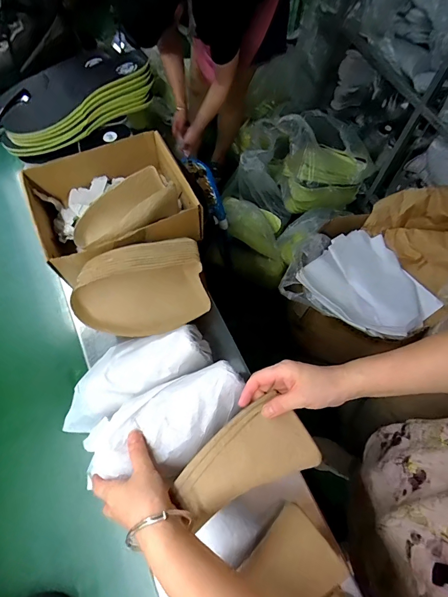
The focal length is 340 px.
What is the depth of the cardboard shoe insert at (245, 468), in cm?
40.5
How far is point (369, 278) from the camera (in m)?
0.93
